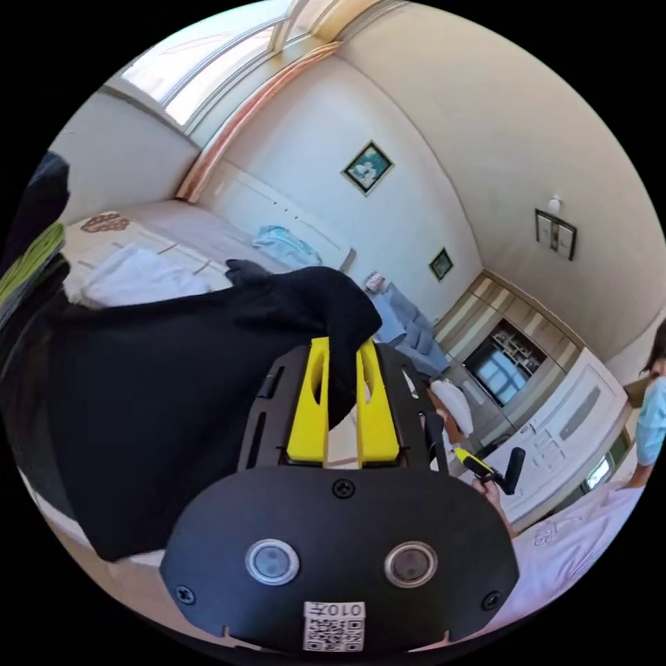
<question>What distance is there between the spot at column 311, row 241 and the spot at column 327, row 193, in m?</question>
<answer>Roughly 0.577 meters.</answer>
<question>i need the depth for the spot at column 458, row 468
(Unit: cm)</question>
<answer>Approximately 171.8 centimeters.</answer>
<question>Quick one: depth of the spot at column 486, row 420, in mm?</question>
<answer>The camera is 2634 millimeters from the spot at column 486, row 420.</answer>
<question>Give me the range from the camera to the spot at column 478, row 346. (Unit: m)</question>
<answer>Approximately 3.176 meters.</answer>
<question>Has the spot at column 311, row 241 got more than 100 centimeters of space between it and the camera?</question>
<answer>yes</answer>
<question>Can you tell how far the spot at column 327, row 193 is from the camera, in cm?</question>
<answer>Roughly 179.2 centimeters.</answer>
